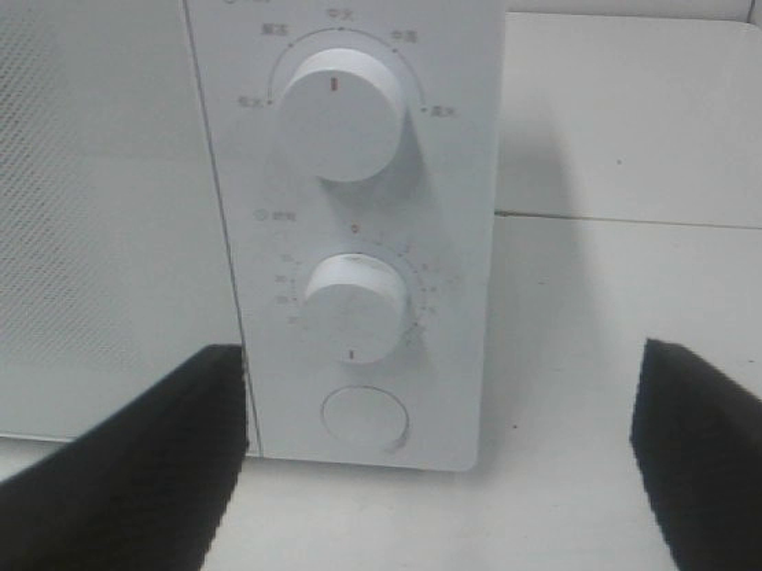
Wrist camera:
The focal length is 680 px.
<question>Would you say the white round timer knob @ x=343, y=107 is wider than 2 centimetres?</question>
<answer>yep</answer>
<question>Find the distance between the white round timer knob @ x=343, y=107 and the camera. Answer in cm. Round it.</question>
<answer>approximately 20 centimetres</answer>
